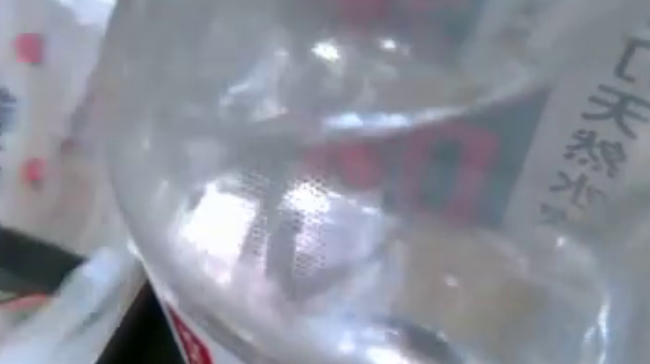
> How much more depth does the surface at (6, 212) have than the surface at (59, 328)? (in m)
about 0.099 m
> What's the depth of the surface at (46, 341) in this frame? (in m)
about 0.403 m
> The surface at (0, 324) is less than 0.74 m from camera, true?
yes
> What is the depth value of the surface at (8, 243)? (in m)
about 0.385 m
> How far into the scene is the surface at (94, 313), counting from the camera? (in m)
about 0.412 m
